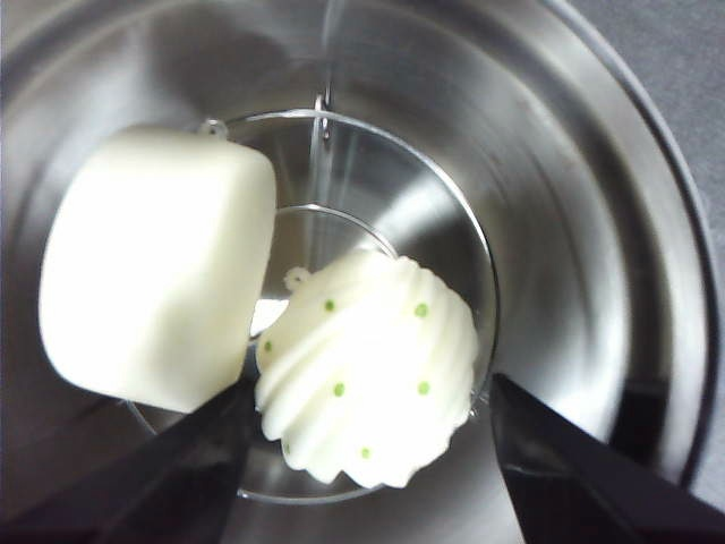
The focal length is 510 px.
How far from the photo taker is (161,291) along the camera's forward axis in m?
0.102

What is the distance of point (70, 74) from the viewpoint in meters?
0.108

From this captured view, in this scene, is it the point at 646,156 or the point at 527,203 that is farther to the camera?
the point at 527,203

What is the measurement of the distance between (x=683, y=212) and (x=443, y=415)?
61mm

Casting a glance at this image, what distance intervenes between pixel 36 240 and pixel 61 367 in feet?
0.109

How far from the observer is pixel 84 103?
0.115 m

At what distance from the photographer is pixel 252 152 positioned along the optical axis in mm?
116

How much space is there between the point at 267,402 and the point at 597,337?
77 mm

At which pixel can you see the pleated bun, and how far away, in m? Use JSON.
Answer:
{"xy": [368, 397], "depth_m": 0.108}

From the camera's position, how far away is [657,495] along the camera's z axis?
0.238ft

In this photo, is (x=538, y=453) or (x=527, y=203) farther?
(x=527, y=203)

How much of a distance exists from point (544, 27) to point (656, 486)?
0.075 m

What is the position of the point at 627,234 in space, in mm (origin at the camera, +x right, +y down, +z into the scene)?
(51, -7, 103)

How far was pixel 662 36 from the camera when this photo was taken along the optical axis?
0.214m

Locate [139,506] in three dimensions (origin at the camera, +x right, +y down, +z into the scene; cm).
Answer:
(-3.3, 3.3, 7.3)

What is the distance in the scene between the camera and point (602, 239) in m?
0.110

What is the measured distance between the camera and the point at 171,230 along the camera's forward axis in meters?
0.101
